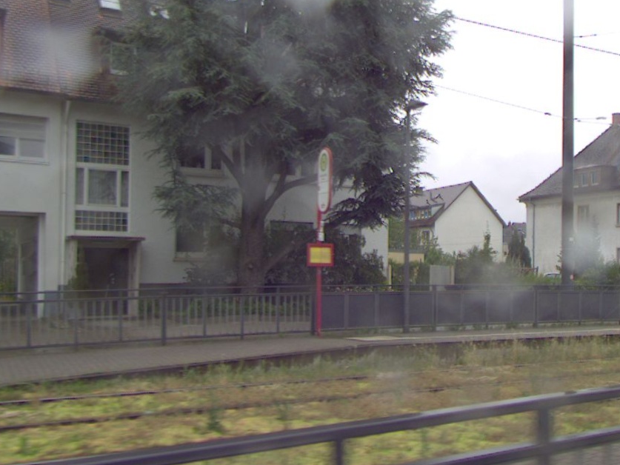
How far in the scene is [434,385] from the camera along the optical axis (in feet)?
29.9

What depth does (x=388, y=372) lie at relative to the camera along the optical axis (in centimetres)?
1022

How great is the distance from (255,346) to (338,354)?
1347mm

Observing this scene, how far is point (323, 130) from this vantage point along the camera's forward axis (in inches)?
939

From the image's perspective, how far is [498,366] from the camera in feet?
35.9

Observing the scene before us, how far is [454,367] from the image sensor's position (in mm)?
10660

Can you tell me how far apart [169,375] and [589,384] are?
5.59 meters

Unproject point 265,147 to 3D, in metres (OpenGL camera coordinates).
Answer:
(-1.18, 2.23, -20.25)

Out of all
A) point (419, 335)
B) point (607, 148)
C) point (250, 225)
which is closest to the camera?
point (419, 335)

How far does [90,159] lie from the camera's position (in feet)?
77.7

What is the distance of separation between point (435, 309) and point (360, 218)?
7.36 meters

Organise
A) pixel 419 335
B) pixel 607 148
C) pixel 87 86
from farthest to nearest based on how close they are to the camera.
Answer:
pixel 607 148 > pixel 87 86 > pixel 419 335

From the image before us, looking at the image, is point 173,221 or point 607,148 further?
point 607,148

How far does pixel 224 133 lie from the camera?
20.5 meters

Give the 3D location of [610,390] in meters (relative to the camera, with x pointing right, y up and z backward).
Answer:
(3.70, -1.87, -8.64)

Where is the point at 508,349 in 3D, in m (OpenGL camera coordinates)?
(3.60, -2.04, -12.90)

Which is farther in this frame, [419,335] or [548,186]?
[548,186]

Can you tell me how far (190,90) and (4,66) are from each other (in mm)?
7879

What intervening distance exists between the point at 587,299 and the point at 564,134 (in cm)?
943

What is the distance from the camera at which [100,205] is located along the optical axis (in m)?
23.8

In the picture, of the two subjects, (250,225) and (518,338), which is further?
(250,225)

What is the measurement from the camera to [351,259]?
2731cm

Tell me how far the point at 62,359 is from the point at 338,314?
5400 mm
